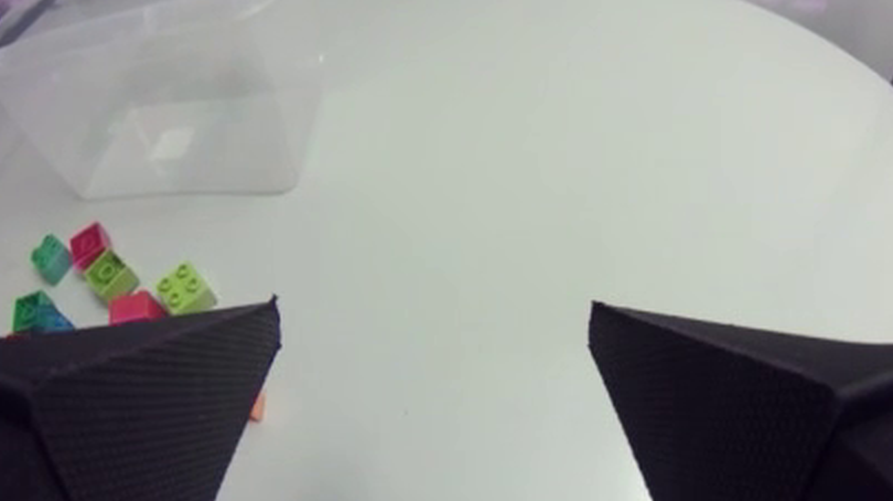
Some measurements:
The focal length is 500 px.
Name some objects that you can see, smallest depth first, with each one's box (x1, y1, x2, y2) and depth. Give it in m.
1. red toy block: [108, 289, 168, 324], 0.275 m
2. teal toy block: [11, 291, 57, 333], 0.282 m
3. teal toy block: [157, 263, 216, 316], 0.297 m
4. teal toy block: [86, 249, 139, 305], 0.303 m
5. teal toy block: [31, 234, 73, 287], 0.315 m
6. red toy block: [71, 221, 110, 271], 0.325 m

